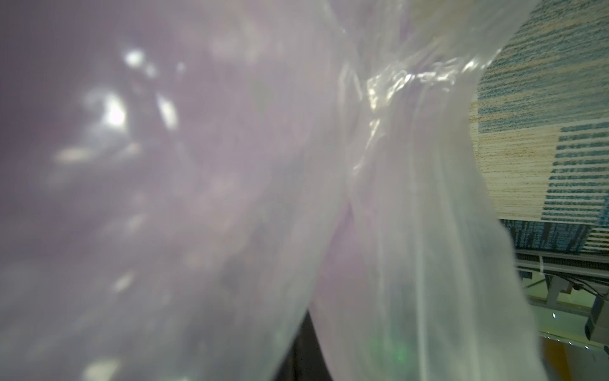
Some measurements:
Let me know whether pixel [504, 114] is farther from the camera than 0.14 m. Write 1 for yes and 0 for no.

1

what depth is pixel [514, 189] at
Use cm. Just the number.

38

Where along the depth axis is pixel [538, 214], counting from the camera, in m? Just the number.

0.39

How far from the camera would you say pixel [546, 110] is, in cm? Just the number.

28

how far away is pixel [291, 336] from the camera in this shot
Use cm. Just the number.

7

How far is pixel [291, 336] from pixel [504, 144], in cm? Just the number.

43

